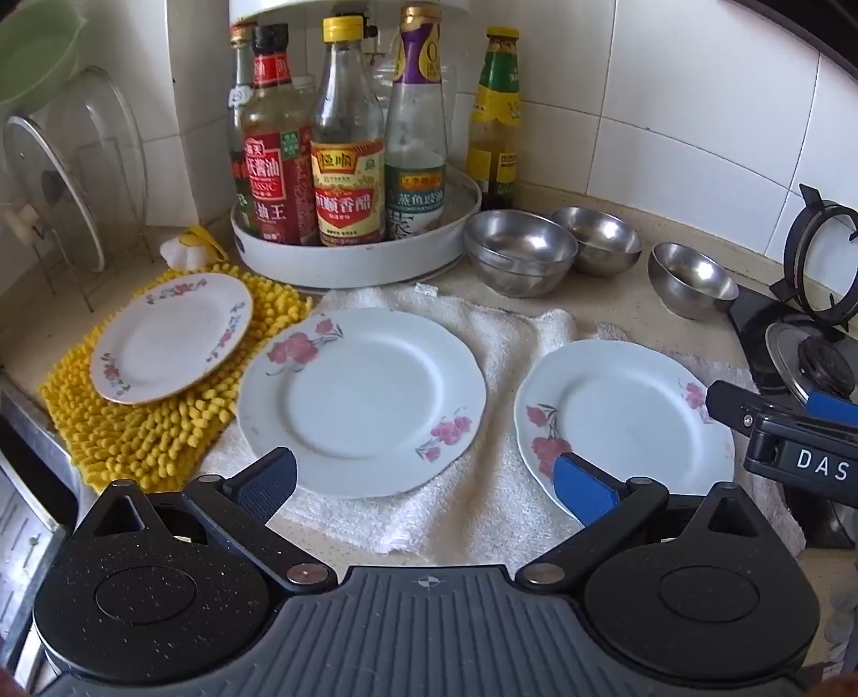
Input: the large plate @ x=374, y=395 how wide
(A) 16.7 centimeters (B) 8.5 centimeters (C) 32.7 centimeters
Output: A
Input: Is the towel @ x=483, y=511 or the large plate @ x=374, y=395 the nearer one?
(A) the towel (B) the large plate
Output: A
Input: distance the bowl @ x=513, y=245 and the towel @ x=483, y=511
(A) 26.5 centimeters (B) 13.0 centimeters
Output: A
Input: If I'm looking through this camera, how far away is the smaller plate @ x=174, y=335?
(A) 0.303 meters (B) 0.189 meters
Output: A
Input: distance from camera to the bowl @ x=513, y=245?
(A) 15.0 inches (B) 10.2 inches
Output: A
